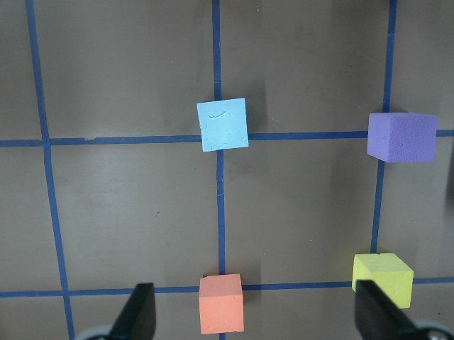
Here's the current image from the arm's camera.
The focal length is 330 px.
[request] Which way and how far, horizontally and vertically, to line the fingers up with the block at pixel 221,290 in m?
[reply] Pointing the fingers straight at the block at pixel 221,290 calls for a shift of 0.023 m left and 0.147 m down.
[request] How much reach is still needed along the approach axis to get level with the block at pixel 221,290 in m?
[reply] Looking down the gripper's axis, the fingertips are behind the block at pixel 221,290 by 0.293 m.
